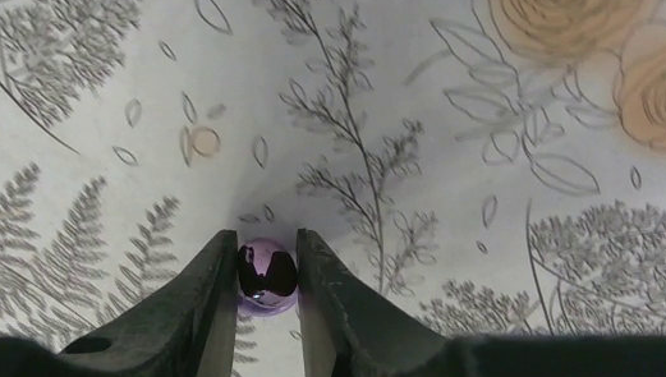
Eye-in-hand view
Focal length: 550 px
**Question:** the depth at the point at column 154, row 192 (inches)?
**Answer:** 5.6 in

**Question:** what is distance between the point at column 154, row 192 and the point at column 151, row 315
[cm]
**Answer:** 6.4 cm

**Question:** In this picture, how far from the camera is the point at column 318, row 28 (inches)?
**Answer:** 5.0 in

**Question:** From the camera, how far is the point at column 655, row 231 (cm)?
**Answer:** 15.9 cm

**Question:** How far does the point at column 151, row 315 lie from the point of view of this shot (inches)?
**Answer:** 3.4 in

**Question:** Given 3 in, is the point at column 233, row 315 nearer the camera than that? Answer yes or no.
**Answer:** no

